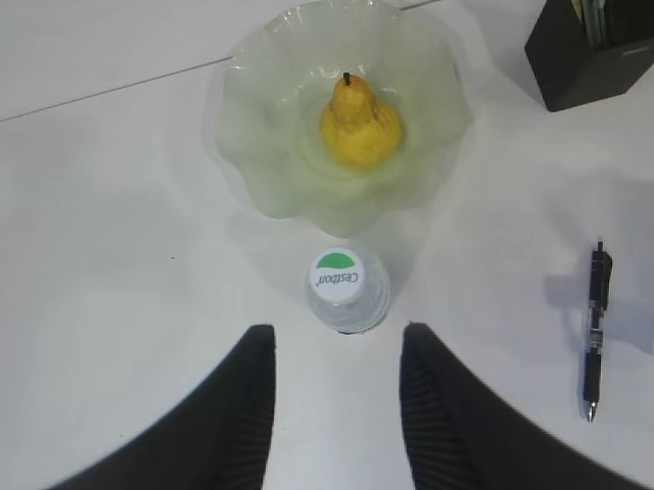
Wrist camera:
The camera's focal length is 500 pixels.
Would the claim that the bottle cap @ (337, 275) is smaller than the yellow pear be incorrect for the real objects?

no

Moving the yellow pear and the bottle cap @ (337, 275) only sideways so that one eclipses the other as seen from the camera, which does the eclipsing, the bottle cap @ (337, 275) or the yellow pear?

the bottle cap

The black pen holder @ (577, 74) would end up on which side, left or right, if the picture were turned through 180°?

left

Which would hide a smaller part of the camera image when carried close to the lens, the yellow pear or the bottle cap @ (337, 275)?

the bottle cap

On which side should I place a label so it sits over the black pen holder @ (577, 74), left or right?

right

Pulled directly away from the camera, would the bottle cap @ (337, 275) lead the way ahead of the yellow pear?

no

